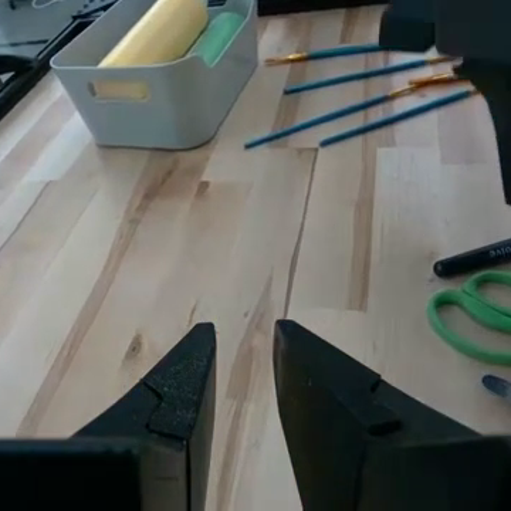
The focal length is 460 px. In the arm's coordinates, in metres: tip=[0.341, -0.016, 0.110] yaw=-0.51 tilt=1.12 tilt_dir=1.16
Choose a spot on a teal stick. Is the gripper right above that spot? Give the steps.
Teal stick: pixel (457, 97)
Spot straight below the gripper: (281, 502)
Error right in the picture ≈ 0.177 m
Error up in the picture ≈ 0.292 m
Picture right, in the arm's axes = (cos(yaw), sin(yaw)) = (cos(-0.51), sin(-0.51)) = (0.873, -0.488)
Picture up, in the arm's axes = (-sin(yaw), cos(yaw)) = (0.488, 0.873)
Move = error right × picture right + error up × picture up = 0.177 × (0.873, -0.488) + 0.292 × (0.488, 0.873) = (0.297, 0.169) m
Goal = tip + move = (0.341, -0.016) + (0.297, 0.169) = (0.638, 0.153) m
Distance to move = √(0.297² + 0.169²) = 0.342 m
Lined up (within 0.02 m)? 0.342 ≥ 0.02, so no
